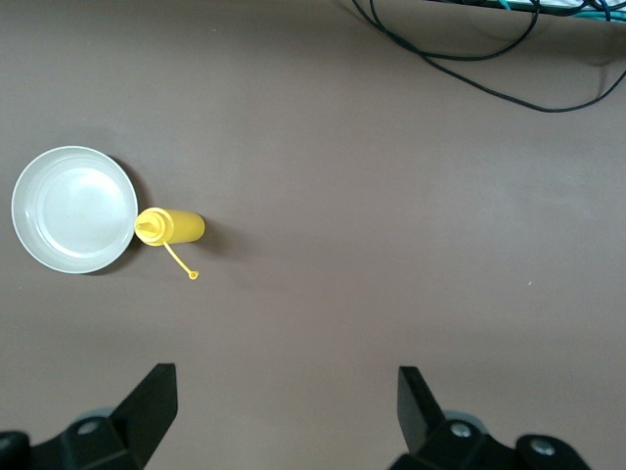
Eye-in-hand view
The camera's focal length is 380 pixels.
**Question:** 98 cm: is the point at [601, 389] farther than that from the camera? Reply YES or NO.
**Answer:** NO

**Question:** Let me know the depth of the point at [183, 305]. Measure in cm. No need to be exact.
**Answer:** 61 cm

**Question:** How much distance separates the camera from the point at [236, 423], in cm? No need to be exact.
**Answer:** 62 cm

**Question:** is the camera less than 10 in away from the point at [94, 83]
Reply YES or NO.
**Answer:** NO

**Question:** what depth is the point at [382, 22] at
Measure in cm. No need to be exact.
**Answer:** 59 cm

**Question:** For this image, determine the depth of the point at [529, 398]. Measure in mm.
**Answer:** 607 mm

